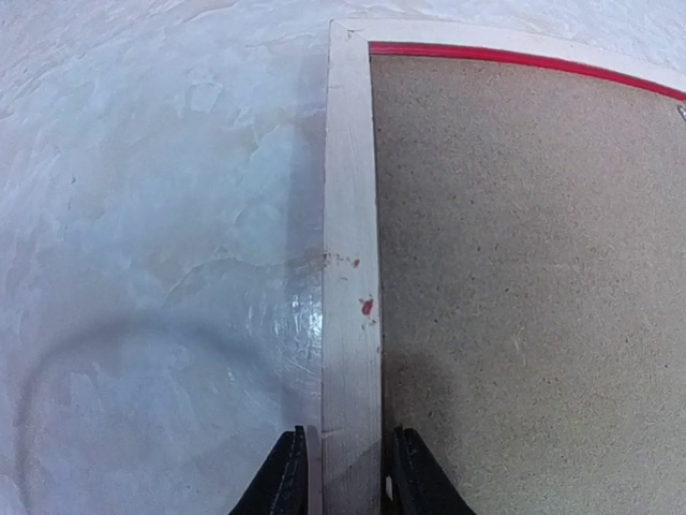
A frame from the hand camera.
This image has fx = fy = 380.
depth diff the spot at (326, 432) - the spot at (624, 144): -30mm.
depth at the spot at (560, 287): 115mm.
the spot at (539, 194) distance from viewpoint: 125mm.
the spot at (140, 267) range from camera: 125mm.
